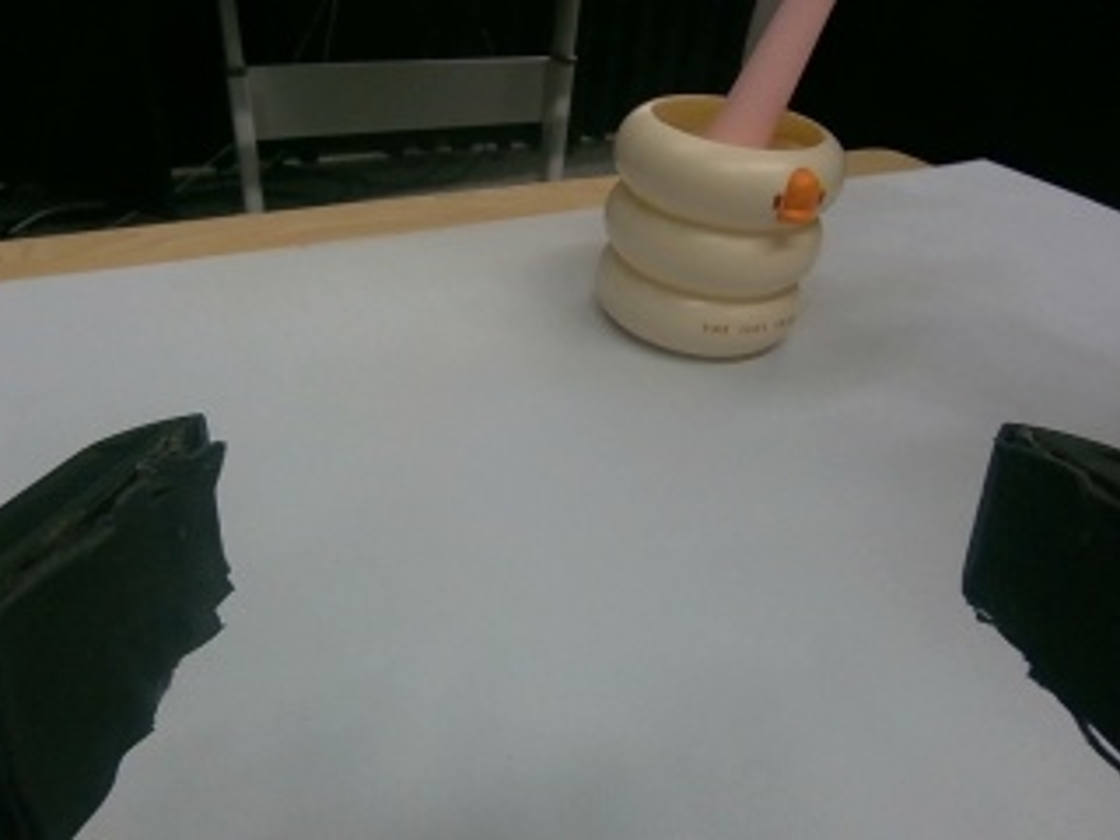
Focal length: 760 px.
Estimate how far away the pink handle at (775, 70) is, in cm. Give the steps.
True size ~ 2.5 cm
Endpoints: (747, 56), (797, 82)
Size in the image = sqrt((797 - 747)**2 + (82 - 56)**2) = 56 px
Distance from the camera = focal length * true size / size in the image = 760 * 2.5 / 56 = 33.9 cm
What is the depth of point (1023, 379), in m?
0.374
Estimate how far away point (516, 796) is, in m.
0.192
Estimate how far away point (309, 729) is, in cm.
20.2
